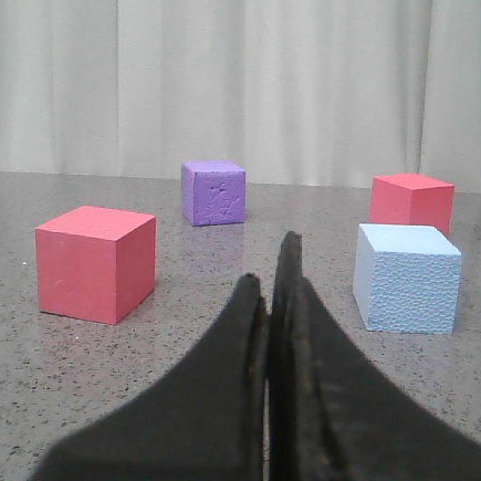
Operator: Does the width of the red cube exceed 5.2 cm? Write 1 for yes and 0 for no.
Robot: 1
Operator: How far is the red cube from me, looking through this camera? I need it in cm.
Robot: Approximately 36 cm.
